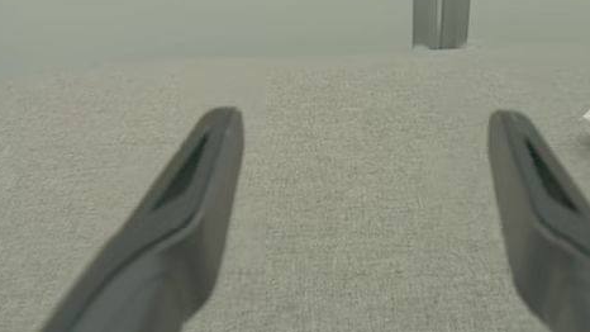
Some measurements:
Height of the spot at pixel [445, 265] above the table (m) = 0.000
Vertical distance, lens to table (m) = 0.219
